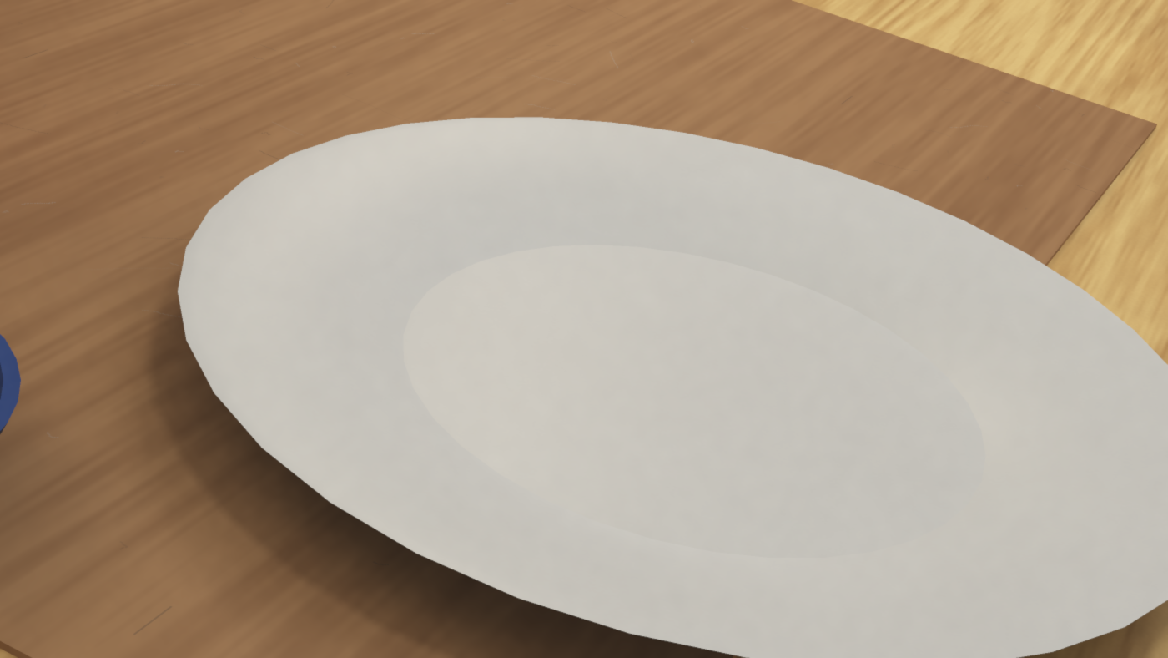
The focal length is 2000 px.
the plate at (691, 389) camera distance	0.44 m.
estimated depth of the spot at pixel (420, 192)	0.49 m.
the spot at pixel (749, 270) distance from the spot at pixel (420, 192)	0.08 m.
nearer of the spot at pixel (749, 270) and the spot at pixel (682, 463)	The spot at pixel (682, 463).
